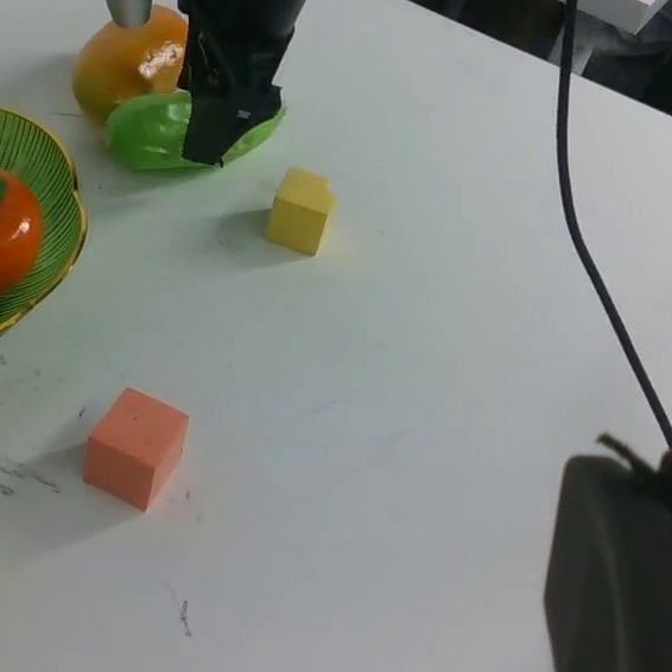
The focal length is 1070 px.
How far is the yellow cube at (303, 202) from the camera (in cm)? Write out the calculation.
Physical size ≈ 5.1 cm
Endpoints: (288, 247), (313, 174)
Apparent size = √((313 − 288)² + (247 − 174)²) = 77 px
Depth = focal length × physical size / apparent size = 1070 × 5.1 / 77 = 70.9 cm
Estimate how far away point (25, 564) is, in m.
0.49
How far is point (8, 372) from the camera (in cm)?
57.1
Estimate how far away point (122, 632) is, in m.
0.47
